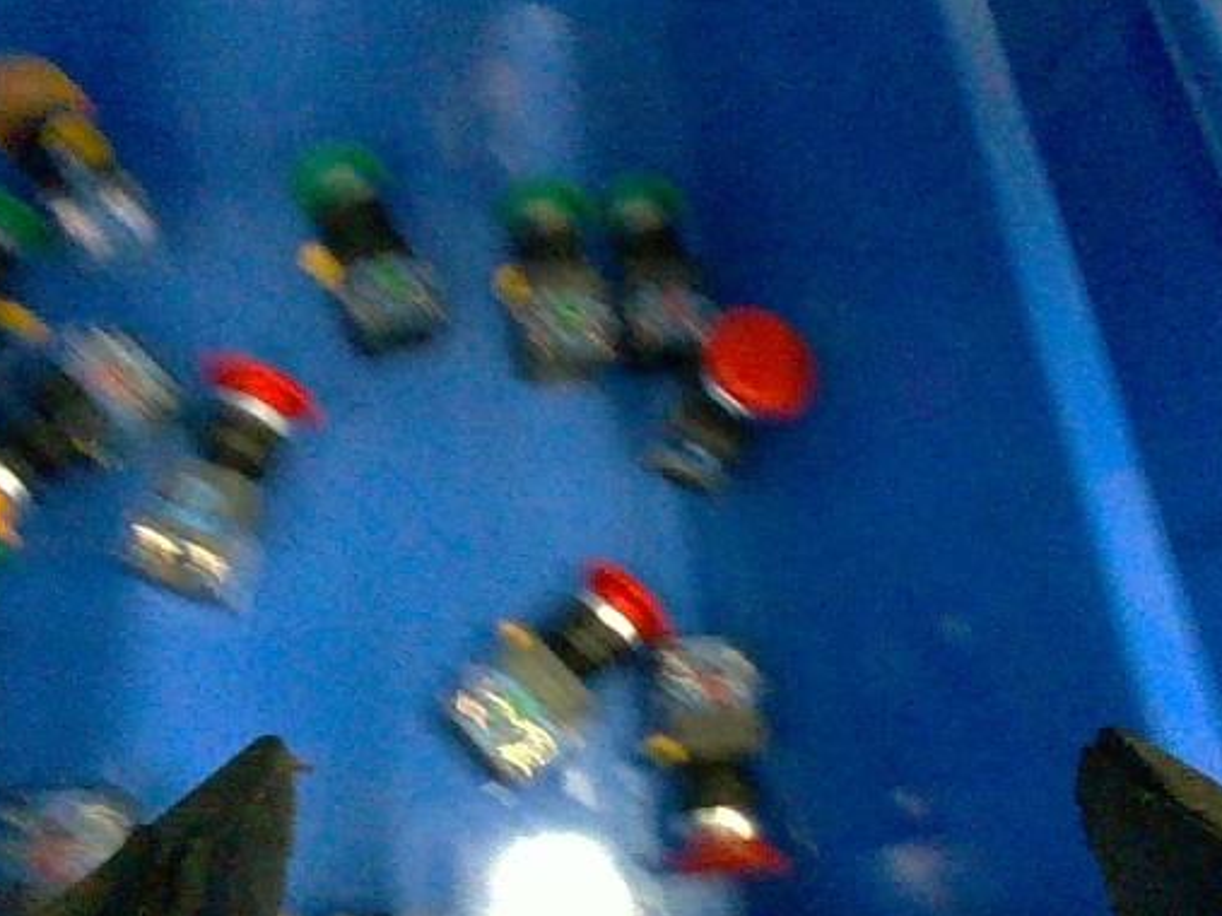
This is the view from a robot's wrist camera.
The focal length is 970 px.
1. Can you estimate how wide the red button near (760, 360) actually is (cm)?
Around 4.2cm
